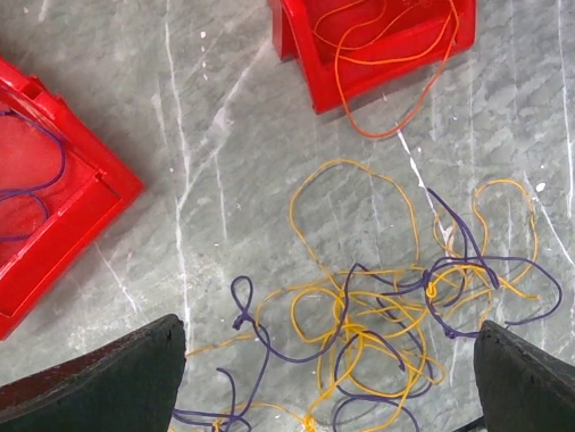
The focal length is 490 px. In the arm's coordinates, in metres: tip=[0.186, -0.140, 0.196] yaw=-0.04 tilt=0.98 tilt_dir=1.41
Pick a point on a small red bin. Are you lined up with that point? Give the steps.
Small red bin: pixel (413, 30)
Where the gripper would land, going straight down: (291, 317)
Offset right in the image ~ 0.067 m
Offset up in the image ~ 0.180 m
Image right, in the arm's axes = (cos(yaw), sin(yaw)) = (cos(-0.04), sin(-0.04)) = (0.999, -0.040)
Image up, in the arm's axes = (-sin(yaw), cos(yaw)) = (0.040, 0.999)
Move = offset right * image right + offset up * image up = 0.067 * (0.999, -0.040) + 0.180 * (0.040, 0.999) = (0.074, 0.177) m
New position = tip + move = (0.186, -0.140) + (0.074, 0.177) = (0.260, 0.037) m
Distance to move = sqrt(0.074**2 + 0.177**2) = 0.192 m
Lined up (within 0.02 m)? 0.192 >= 0.02, so no
